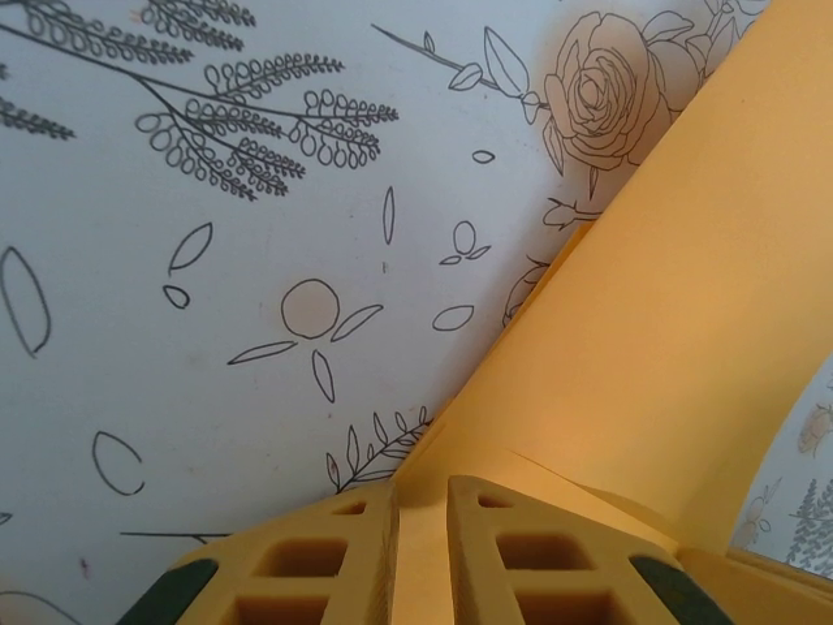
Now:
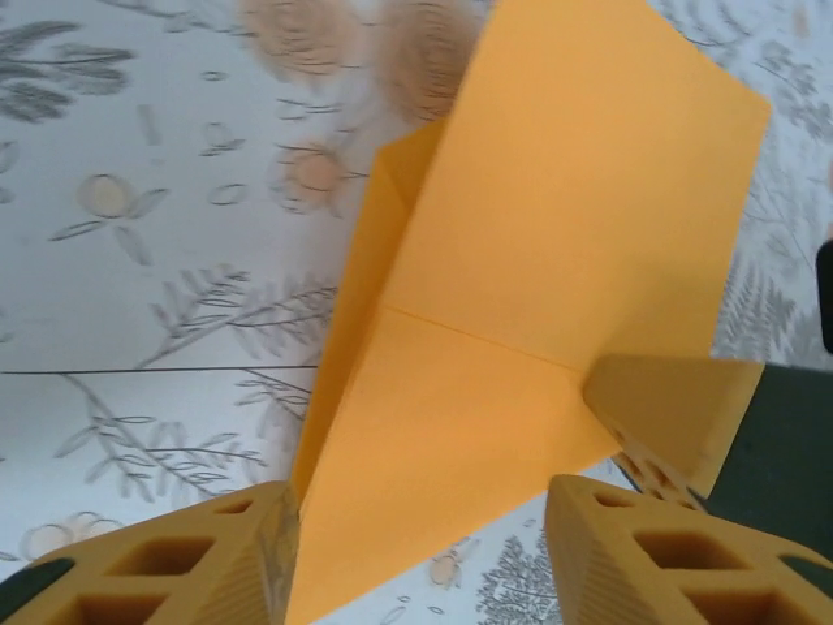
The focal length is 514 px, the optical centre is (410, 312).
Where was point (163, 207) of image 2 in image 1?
[375, 329]
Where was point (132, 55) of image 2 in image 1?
[398, 115]
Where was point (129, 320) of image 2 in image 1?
[294, 473]
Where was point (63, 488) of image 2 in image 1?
out of view
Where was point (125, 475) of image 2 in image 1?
out of view
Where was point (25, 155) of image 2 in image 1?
[226, 243]
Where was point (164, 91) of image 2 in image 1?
[422, 171]
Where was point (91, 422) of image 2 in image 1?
hidden
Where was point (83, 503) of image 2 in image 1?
out of view
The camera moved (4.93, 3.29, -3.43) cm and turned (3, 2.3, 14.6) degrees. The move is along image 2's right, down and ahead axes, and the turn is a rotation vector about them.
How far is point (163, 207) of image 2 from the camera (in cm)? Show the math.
Match in image 1: (375, 329)
Lens distortion: small
Corrected for the turn = (375, 329) rotated by (-3, -2.3, -14.6) degrees = (363, 367)
Parallax in x = 363 - 163 = 200 px
Pixels from centre = 363 - 410 = -47 px
Depth = (focal length × move right - pixels from centre × move ahead) / parallax = (514 × 4.93 - (-47) × (-3.43)) / 200 = (2534.02 - 161.21) / 200 = 2372.81 / 200 = 11.9 cm
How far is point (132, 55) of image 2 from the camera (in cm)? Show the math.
Match in image 1: (398, 115)
Lens distortion: small
Corrected for the turn = (398, 115) rotated by (-3, -2.3, -14.6) degrees = (333, 156)
Parallax in x = 333 - 132 = 201 px
Pixels from centre = 333 - 410 = -77 px
Depth = (focal length × move right - pixels from centre × move ahead) / parallax = (514 × 4.93 - (-77) × (-3.43)) / 201 = (2534.02 - 264.11) / 201 = 2269.91 / 201 = 11.3 cm
